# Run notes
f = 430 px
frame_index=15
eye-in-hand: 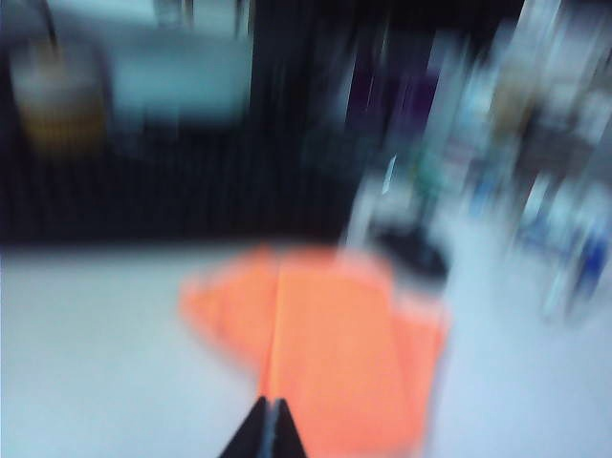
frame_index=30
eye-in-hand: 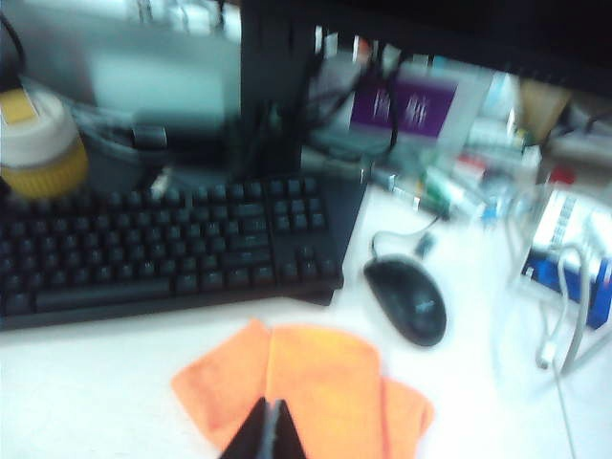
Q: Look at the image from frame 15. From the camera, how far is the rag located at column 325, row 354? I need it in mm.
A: That's 323 mm.
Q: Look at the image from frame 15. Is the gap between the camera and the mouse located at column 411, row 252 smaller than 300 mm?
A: no
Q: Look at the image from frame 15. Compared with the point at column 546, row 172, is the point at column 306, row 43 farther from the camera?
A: no
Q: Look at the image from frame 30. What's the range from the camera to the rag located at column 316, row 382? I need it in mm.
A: 382 mm from the camera.
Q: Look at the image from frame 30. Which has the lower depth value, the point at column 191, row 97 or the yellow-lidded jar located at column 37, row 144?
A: The yellow-lidded jar located at column 37, row 144.
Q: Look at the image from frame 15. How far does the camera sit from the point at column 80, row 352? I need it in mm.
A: It's 321 mm away.
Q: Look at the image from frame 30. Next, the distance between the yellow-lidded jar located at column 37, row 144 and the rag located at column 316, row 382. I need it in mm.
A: 340 mm
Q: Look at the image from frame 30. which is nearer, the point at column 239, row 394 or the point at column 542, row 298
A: The point at column 239, row 394.
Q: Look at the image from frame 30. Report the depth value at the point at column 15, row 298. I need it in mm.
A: The depth is 389 mm.
